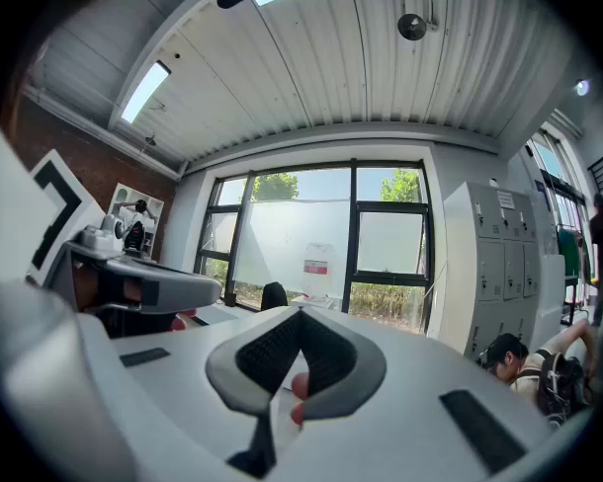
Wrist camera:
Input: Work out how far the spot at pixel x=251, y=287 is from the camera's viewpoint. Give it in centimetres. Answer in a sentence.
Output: The spot at pixel x=251, y=287 lies at roughly 203.9 cm from the camera.
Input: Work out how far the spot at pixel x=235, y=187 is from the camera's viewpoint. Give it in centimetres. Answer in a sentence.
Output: The spot at pixel x=235, y=187 lies at roughly 253.4 cm from the camera.
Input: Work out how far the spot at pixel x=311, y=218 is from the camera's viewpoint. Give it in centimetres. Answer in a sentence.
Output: The spot at pixel x=311, y=218 lies at roughly 191.5 cm from the camera.
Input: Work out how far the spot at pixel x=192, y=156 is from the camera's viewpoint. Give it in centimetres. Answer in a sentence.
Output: The spot at pixel x=192, y=156 lies at roughly 237.4 cm from the camera.
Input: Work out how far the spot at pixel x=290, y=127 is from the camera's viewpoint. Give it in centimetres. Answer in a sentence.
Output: The spot at pixel x=290, y=127 lies at roughly 172.5 cm from the camera.
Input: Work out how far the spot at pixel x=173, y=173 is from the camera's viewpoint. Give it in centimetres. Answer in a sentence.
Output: The spot at pixel x=173, y=173 lies at roughly 231.2 cm from the camera.
